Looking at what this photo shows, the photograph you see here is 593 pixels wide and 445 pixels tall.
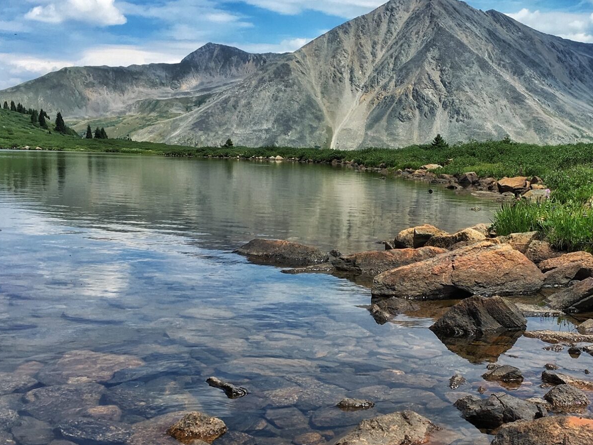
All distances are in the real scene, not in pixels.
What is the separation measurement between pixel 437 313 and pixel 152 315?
6775 mm

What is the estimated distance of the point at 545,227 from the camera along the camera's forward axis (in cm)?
2119

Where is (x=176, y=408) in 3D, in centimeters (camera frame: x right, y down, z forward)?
(-176, 276, 966)

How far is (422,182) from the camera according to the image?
6952cm

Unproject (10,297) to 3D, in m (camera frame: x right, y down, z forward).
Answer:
(-6.89, 1.83, 16.30)

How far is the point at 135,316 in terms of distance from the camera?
14.7 m

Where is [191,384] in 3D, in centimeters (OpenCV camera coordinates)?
(-167, 264, 1054)

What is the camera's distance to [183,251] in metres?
23.5

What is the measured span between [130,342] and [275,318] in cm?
330

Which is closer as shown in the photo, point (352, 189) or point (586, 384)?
point (586, 384)

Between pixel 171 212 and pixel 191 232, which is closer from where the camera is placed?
pixel 191 232

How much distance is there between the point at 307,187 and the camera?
5675cm

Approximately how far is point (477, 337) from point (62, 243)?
55.3 feet

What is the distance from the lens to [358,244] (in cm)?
2635

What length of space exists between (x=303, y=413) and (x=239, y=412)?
3.09ft

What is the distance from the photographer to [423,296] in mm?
17079

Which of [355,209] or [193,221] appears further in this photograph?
[355,209]

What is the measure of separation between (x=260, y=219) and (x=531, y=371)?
77.7ft

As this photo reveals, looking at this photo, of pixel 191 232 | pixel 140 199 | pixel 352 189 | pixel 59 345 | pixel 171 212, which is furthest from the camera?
pixel 352 189

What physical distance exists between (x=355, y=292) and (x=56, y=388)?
9.01 m

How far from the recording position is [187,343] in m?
12.7

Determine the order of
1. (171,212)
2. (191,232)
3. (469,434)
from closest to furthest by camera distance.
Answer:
(469,434) < (191,232) < (171,212)

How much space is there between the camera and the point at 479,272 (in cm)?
1712
